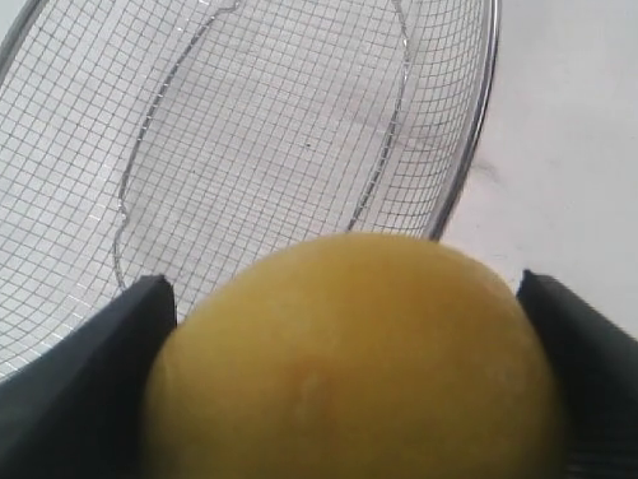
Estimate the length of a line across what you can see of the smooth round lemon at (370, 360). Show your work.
Actual span ≈ 5.8 cm
Endpoints: (157, 360), (545, 360)
Span in pixels = 545 - 157 = 388 px
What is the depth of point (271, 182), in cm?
31.1
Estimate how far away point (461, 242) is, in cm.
28.7
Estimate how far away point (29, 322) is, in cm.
27.4
